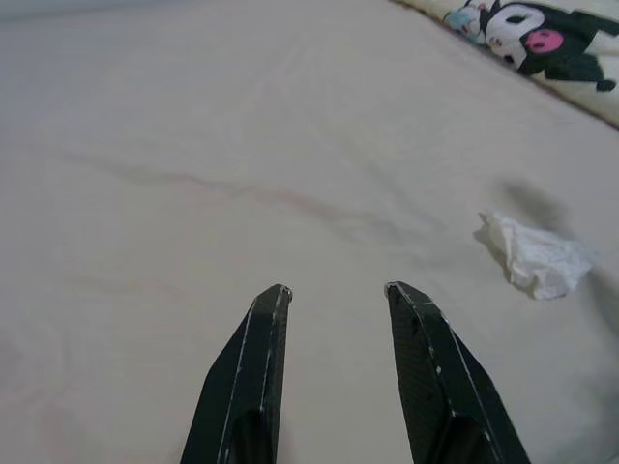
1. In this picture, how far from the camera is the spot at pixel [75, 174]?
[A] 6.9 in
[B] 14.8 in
B
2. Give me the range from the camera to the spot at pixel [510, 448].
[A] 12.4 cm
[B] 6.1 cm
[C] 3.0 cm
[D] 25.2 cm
B
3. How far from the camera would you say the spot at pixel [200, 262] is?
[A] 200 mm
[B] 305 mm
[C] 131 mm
B
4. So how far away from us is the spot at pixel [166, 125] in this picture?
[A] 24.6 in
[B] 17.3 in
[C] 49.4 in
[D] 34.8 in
B
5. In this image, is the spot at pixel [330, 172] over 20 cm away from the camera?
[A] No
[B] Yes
B
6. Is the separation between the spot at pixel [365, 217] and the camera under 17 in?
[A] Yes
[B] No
A
